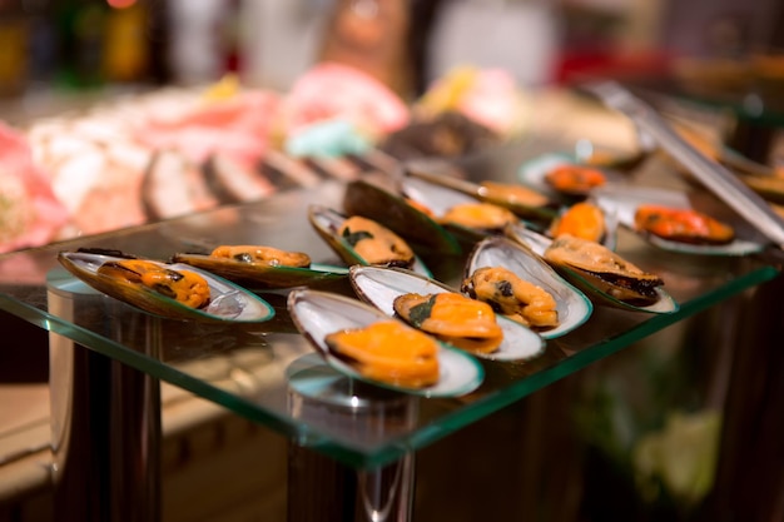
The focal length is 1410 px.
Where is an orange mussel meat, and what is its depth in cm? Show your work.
Position in the image: (683, 225)
Endpoints: (634, 217), (734, 235)
Apparent size = sqrt((734 - 634)**2 + (235 - 217)**2) = 102 px
Actual size ~ 5.4 cm
Depth = focal length * actual size / apparent size = 1410 * 5.4 / 102 = 74.6 cm
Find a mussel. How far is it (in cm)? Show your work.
Position in the image: (165, 287)
Endpoints: (58, 259), (273, 314)
Apparent size = sqrt((273 - 58)**2 + (314 - 259)**2) = 222 px
Actual size ~ 9.5 cm
Depth = focal length * actual size / apparent size = 1410 * 9.5 / 222 = 60.3 cm
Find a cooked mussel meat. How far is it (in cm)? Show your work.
Position in the image: (604, 269)
Endpoints: (550, 244), (658, 296)
Apparent size = sqrt((658 - 550)**2 + (296 - 244)**2) = 120 px
Actual size ~ 5.4 cm
Depth = focal length * actual size / apparent size = 1410 * 5.4 / 120 = 63.5 cm
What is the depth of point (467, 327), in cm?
57.9
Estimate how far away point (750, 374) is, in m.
0.92
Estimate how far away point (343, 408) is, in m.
0.54
